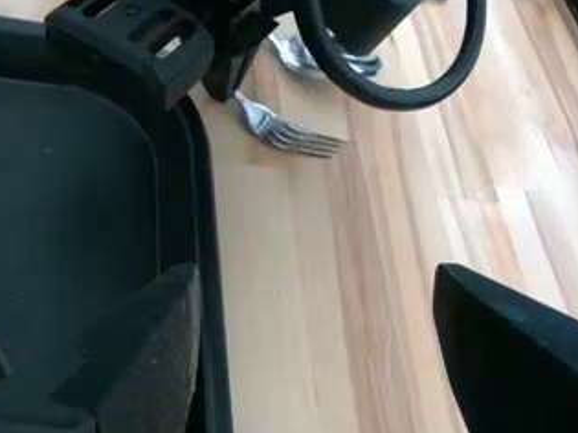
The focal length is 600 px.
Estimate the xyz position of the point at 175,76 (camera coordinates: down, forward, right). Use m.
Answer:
(-0.048, 0.202, -0.039)

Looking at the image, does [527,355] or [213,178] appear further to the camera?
[213,178]

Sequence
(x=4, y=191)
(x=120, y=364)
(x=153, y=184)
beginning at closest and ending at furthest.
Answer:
(x=120, y=364) < (x=4, y=191) < (x=153, y=184)

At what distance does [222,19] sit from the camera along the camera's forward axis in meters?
0.241

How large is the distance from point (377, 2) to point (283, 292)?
134 mm

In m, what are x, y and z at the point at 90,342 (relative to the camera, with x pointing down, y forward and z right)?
(0.015, 0.072, -0.024)

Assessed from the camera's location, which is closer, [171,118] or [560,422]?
[560,422]

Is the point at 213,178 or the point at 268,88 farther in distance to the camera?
the point at 268,88

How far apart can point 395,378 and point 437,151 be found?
14.9cm

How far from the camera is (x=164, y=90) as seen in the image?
200mm

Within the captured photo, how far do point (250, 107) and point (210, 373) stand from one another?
15.7 centimetres

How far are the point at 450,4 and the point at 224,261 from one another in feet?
0.973

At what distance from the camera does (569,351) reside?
0.243 ft

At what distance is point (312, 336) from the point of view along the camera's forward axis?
0.900 ft

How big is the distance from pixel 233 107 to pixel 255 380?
146 millimetres

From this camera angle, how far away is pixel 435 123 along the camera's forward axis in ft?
1.242

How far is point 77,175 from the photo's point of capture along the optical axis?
0.268m

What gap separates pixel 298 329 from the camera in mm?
273

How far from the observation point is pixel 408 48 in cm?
40.6

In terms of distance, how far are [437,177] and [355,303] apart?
0.353 feet

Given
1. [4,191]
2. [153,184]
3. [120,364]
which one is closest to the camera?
[120,364]

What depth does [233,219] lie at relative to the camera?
0.288 m

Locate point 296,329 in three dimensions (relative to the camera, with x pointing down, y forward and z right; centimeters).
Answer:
(5.0, 27.3, 0.3)
